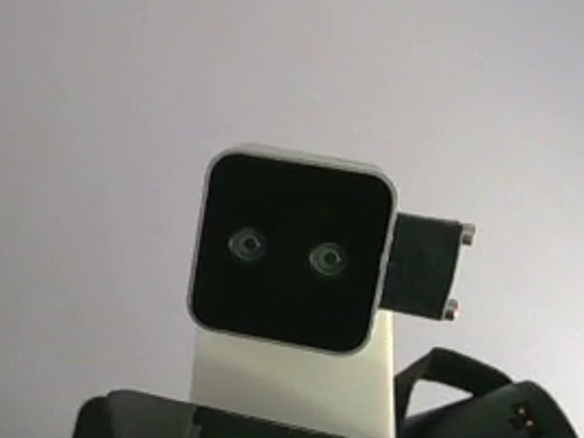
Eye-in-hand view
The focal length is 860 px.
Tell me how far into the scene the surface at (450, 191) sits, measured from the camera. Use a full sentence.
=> The distance from the camera to the surface at (450, 191) is 80.8 cm.
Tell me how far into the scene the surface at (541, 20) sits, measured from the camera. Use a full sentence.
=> The distance from the camera to the surface at (541, 20) is 83.9 cm.
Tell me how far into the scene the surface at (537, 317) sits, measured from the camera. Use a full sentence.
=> The distance from the camera to the surface at (537, 317) is 79.1 cm.
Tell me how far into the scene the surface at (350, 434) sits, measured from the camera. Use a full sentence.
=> The distance from the camera to the surface at (350, 434) is 19.0 cm.
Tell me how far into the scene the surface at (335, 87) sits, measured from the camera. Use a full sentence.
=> The distance from the camera to the surface at (335, 87) is 82.3 cm.
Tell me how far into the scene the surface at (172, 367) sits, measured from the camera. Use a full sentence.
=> The distance from the camera to the surface at (172, 367) is 77.7 cm.
